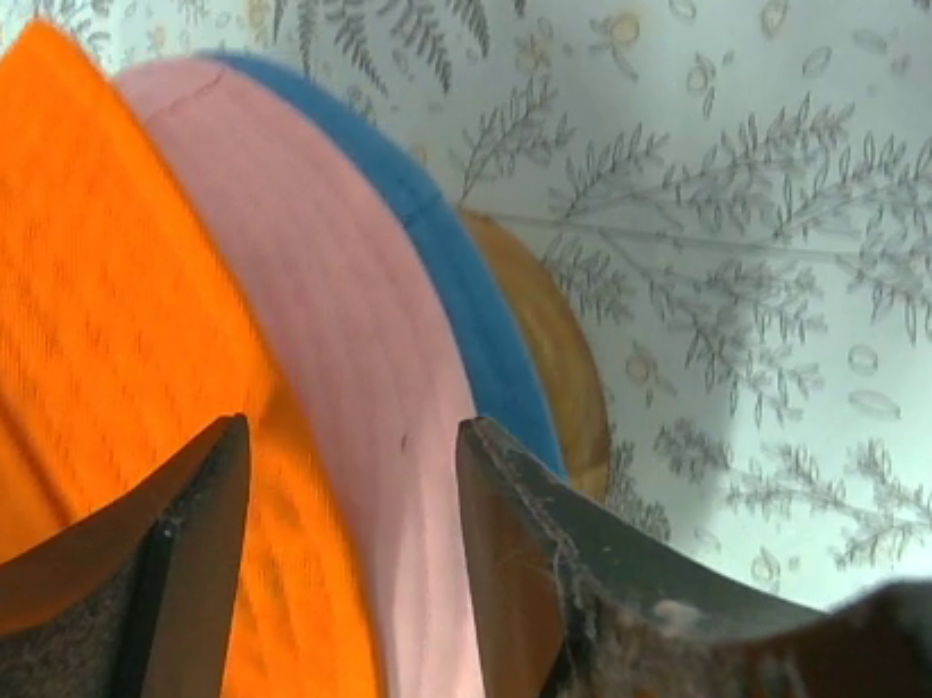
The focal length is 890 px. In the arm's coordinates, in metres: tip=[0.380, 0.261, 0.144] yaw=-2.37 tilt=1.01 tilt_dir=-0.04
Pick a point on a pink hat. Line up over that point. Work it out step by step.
Pink hat: at (348, 307)
Spot straight below the gripper: (731, 316)
Error right in the image ≈ -0.024 m
Error up in the image ≈ 0.015 m
Image right, in the arm's axes = (cos(yaw), sin(yaw)) = (cos(-2.37), sin(-2.37)) = (-0.717, -0.697)
Image up, in the arm's axes = (-sin(yaw), cos(yaw)) = (0.697, -0.717)
Move = error right × image right + error up × image up = -0.024 × (-0.717, -0.697) + 0.015 × (0.697, -0.717) = (0.028, 0.006) m
New position = tip + move = (0.380, 0.261) + (0.028, 0.006) = (0.408, 0.267) m
Length of the move = √(0.028² + 0.006²) = 0.029 m
Lined up before moving (within 0.02 m)? 0.029 ≥ 0.02, so no
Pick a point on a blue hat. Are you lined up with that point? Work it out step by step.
Blue hat: at (468, 307)
Spot straight below the gripper: (731, 316)
Error right in the image ≈ -0.021 m
Error up in the image ≈ 0.010 m
Image right, in the arm's axes = (cos(yaw), sin(yaw)) = (cos(-2.37), sin(-2.37)) = (-0.717, -0.697)
Image up, in the arm's axes = (-sin(yaw), cos(yaw)) = (0.697, -0.717)
Move = error right × image right + error up × image up = -0.021 × (-0.717, -0.697) + 0.010 × (0.697, -0.717) = (0.022, 0.007) m
New position = tip + move = (0.380, 0.261) + (0.022, 0.007) = (0.402, 0.268) m
Length of the move = √(0.022² + 0.007²) = 0.023 m
Lined up (within 0.02 m)? 0.023 ≥ 0.02, so no
